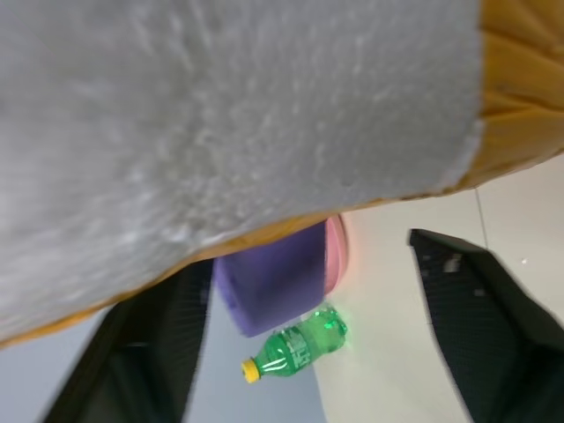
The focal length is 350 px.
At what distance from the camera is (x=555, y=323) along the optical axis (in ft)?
0.200

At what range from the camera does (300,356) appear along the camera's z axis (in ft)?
1.564

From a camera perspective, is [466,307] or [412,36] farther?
[466,307]

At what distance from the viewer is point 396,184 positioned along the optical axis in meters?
0.064

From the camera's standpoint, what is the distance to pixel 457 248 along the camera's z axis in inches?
3.15

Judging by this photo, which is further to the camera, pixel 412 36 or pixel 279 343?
pixel 279 343

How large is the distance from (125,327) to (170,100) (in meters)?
0.041

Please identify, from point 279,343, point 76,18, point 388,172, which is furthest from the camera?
point 279,343

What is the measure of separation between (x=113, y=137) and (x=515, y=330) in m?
0.073

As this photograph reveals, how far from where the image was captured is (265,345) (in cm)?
49.0

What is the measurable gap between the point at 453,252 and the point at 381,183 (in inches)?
1.23

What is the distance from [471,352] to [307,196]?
1.92 inches

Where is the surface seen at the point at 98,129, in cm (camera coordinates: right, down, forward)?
(-2.3, -1.1, 4.3)

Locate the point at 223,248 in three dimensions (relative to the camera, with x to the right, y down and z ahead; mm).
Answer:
(-10, 6, 63)

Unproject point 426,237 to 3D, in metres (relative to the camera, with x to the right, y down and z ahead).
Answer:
(0.039, 0.006, 0.093)

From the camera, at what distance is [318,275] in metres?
0.112

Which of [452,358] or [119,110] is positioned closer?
[119,110]

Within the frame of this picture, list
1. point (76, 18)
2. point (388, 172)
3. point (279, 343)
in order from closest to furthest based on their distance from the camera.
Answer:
1. point (76, 18)
2. point (388, 172)
3. point (279, 343)

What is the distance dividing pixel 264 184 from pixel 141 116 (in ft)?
0.071

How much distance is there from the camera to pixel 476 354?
0.071 meters

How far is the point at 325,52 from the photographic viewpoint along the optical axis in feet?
0.158

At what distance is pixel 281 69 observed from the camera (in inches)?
1.89
